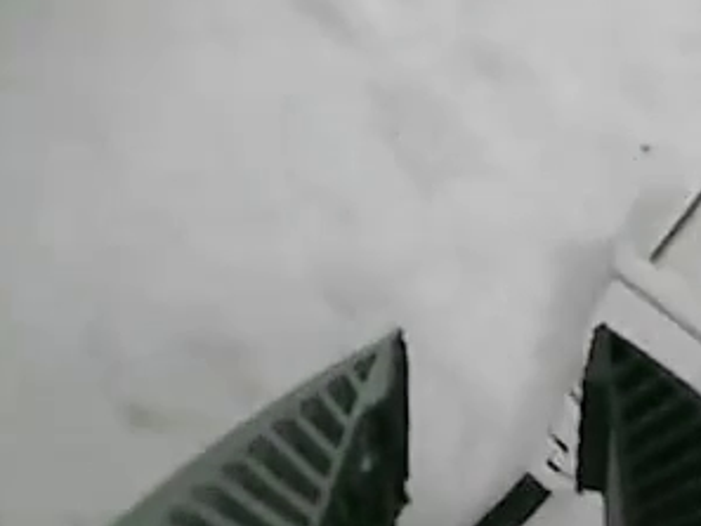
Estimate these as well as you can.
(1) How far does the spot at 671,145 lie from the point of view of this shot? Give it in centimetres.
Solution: 15.3 centimetres
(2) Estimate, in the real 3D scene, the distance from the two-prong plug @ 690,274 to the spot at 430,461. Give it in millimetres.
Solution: 50 millimetres
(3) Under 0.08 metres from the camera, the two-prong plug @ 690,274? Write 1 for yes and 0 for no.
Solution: 0
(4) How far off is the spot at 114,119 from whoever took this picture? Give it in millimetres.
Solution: 172 millimetres
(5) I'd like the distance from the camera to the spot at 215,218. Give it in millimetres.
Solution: 171 millimetres
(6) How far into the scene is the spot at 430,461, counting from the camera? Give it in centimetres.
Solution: 17.1 centimetres
